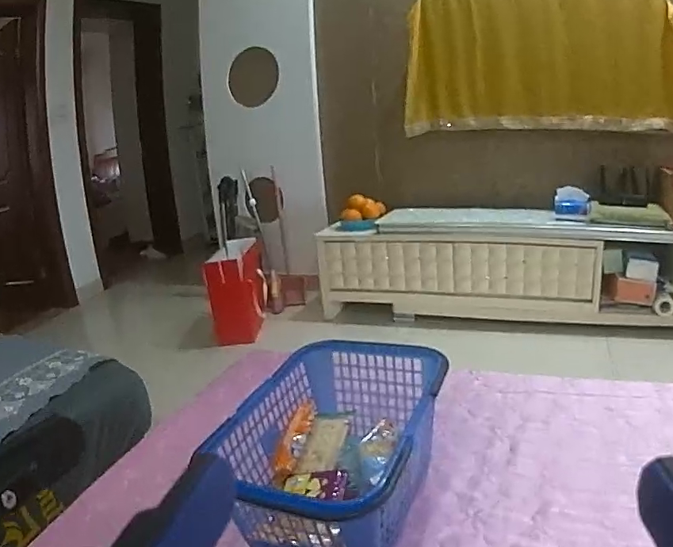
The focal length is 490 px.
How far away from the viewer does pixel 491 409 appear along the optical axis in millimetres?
598

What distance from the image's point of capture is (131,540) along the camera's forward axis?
0.262 ft

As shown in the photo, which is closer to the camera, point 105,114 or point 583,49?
point 583,49

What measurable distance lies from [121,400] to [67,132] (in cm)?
256.3

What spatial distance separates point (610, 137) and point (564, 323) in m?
0.804

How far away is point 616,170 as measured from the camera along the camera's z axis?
1.726 m

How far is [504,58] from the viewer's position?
1.735m

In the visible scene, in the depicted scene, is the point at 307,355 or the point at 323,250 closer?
the point at 307,355

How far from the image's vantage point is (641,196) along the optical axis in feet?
5.325

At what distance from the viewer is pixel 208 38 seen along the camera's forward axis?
2.303 m

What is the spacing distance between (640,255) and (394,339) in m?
0.991

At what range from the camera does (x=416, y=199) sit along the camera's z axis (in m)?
2.164

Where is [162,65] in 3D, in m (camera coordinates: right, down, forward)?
(-1.429, -1.625, 3.410)

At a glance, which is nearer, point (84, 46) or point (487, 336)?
point (487, 336)

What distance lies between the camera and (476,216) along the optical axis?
183.3cm

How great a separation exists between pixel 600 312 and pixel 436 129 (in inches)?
40.72

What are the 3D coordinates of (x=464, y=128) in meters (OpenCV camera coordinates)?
(0.504, -0.608, 1.896)

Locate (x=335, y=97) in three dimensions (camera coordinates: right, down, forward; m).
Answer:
(-0.029, -0.821, 2.172)

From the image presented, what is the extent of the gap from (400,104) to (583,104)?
2.584ft

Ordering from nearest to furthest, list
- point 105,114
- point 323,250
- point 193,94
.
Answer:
point 323,250, point 193,94, point 105,114

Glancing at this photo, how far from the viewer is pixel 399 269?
1899mm

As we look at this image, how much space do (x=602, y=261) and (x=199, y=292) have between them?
208.3cm

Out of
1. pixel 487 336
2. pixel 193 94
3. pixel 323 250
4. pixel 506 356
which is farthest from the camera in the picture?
pixel 193 94
